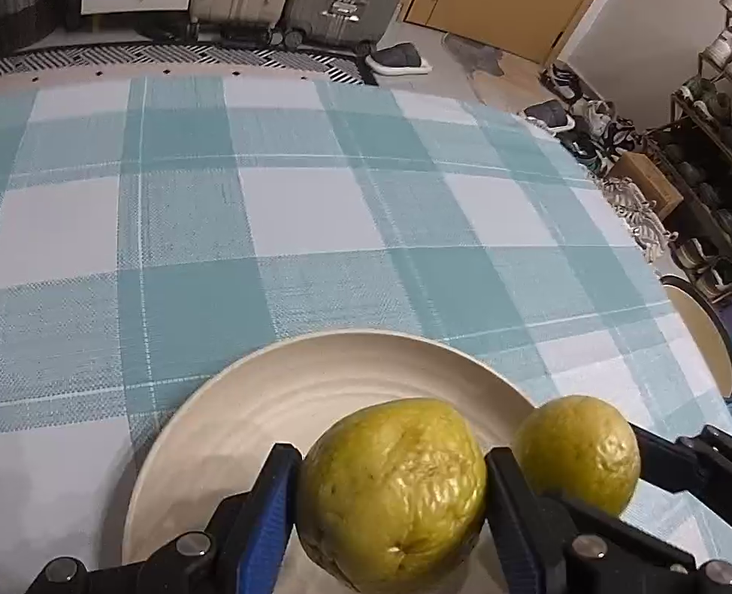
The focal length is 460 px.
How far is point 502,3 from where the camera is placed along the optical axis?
1819mm

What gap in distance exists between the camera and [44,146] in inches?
9.40

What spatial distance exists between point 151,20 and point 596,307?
1.497m

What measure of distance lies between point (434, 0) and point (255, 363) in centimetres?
213.8

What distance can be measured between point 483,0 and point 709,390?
6.931 feet

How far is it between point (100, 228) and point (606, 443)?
9.88 inches

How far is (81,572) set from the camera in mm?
63

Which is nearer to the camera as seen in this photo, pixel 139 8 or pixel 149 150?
pixel 149 150

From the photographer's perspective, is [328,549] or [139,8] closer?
[328,549]

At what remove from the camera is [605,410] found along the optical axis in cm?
13.3

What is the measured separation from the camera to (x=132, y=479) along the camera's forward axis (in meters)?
0.157

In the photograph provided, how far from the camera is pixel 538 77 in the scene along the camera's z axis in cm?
199.6

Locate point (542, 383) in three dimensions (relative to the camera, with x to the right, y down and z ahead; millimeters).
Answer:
(102, 49, 251)

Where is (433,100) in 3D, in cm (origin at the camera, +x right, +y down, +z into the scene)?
(6.2, -18.9, 41.1)

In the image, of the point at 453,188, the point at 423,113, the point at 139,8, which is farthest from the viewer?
the point at 139,8

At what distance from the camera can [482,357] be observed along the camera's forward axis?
0.813 ft

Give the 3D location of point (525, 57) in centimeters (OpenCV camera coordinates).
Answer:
(82.3, -129.6, 212.6)

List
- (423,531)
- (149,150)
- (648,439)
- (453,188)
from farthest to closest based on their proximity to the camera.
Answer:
(453,188)
(149,150)
(648,439)
(423,531)

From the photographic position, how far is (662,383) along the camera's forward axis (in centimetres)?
29.1

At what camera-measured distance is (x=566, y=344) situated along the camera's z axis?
0.277 m

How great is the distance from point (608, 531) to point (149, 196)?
266 millimetres

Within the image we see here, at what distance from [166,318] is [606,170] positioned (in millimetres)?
1598

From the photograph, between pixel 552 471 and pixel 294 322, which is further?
pixel 294 322
